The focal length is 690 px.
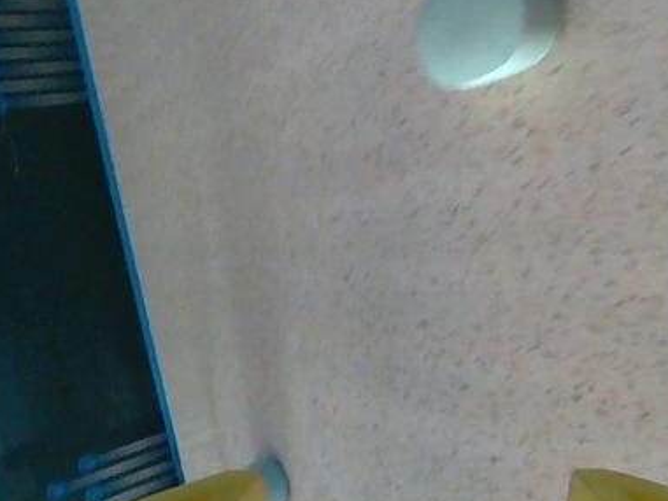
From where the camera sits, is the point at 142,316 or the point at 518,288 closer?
the point at 518,288

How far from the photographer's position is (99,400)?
0.856 metres

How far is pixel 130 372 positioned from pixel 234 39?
0.532 meters

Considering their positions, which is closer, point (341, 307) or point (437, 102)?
point (437, 102)

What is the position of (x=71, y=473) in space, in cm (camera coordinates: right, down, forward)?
(-30.7, 26.3, 83.8)

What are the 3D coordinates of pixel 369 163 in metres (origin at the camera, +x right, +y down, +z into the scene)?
(0.019, -0.046, 0.365)

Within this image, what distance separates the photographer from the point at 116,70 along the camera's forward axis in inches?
28.19

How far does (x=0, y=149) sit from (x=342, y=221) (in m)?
0.573

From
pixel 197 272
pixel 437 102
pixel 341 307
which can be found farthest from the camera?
pixel 197 272

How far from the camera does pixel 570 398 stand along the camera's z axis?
0.273m

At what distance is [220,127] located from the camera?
52.0 centimetres

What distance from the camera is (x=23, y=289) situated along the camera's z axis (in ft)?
2.692

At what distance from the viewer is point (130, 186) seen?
0.756 m

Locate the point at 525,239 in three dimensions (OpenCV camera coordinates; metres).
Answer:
(0.079, -0.005, 0.278)

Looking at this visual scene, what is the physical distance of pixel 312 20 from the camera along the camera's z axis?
0.381m

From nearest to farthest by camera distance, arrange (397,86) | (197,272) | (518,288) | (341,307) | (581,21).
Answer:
(581,21) → (518,288) → (397,86) → (341,307) → (197,272)

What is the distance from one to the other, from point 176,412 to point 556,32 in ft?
2.184

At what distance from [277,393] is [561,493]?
0.281 meters

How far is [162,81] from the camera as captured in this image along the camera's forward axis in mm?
608

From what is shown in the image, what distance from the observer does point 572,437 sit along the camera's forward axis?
10.90 inches

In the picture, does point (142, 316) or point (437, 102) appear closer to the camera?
point (437, 102)

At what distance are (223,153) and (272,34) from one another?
0.125 m

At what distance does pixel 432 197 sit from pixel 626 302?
112 mm
